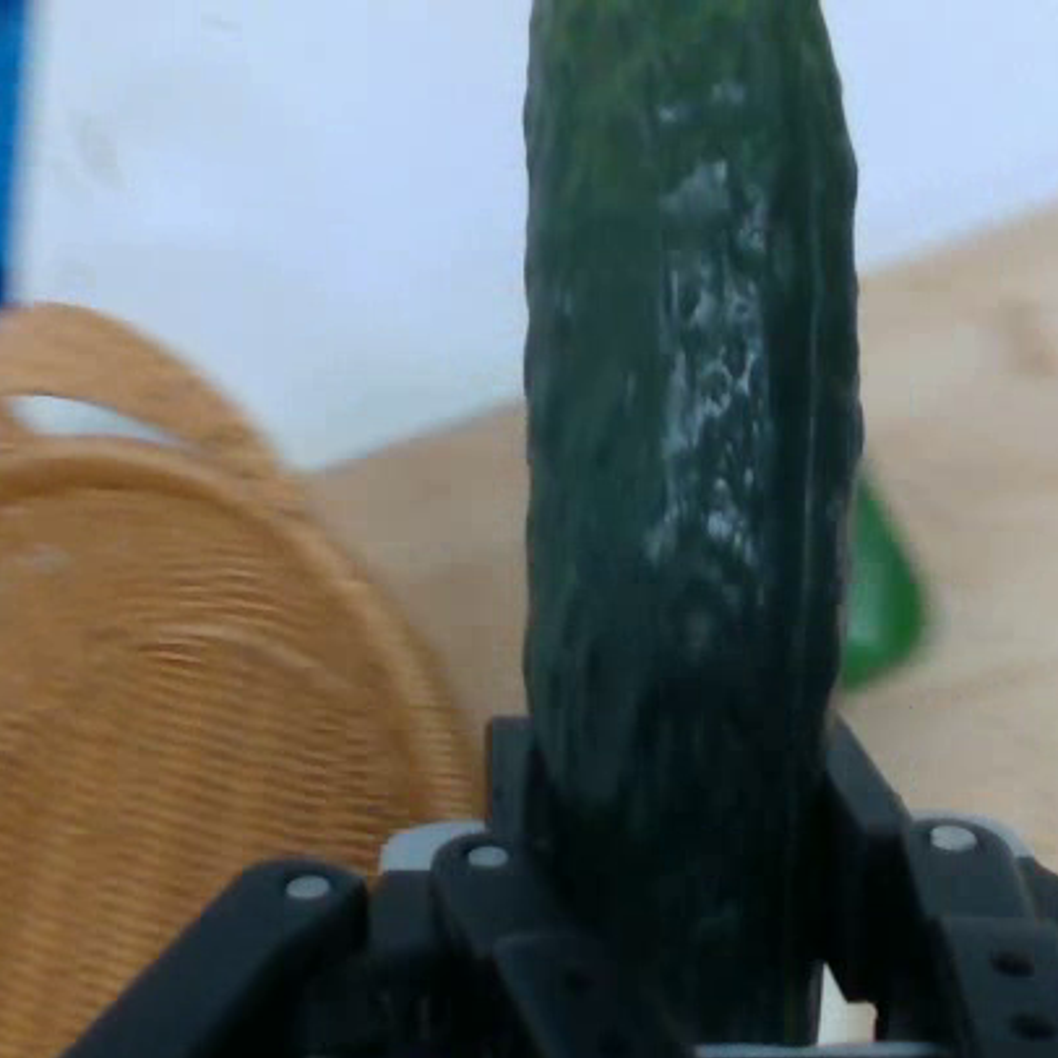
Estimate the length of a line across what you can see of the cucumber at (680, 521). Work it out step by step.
Actual size ≈ 3.0 cm
Endpoints: (530, 521), (845, 521)
Size in pixels = 845 - 530 = 315 px
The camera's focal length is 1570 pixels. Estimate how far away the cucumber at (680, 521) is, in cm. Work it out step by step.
Distance = focal length · actual size / size in pixels = 1570 · 3.0 / 315 = 15.0 cm
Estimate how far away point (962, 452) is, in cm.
41.6
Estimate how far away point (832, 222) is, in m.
0.146
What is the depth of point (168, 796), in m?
0.481
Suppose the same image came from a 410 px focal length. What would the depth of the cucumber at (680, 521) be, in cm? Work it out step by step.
Distance = focal length · actual size / size in pixels = 410 · 3.0 / 315 = 3.9 cm
